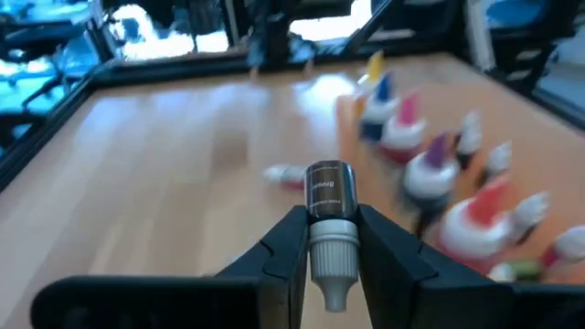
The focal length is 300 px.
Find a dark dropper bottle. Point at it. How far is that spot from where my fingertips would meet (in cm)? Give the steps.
Where the fingertips would meet: pixel (322, 219), depth ≈ 11.0 cm
Dark dropper bottle: pixel (327, 195), depth ≈ 10.2 cm
Forward = object depth - fingertip depth = 10.2 - 11.0 = -0.8 cm
Right of the fingertips ≈ 0.1 cm
Down from the fingertips ≈ -1.0 cm
Straight-line distance = sqrt(forward^2 + right^2 + down^2) = sqrt((-0.8)^2 + 0.1^2 + (-1.0)^2) = 1.3 cm
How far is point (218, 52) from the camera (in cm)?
61.6
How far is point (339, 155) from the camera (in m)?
0.36
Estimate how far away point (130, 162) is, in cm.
37.2
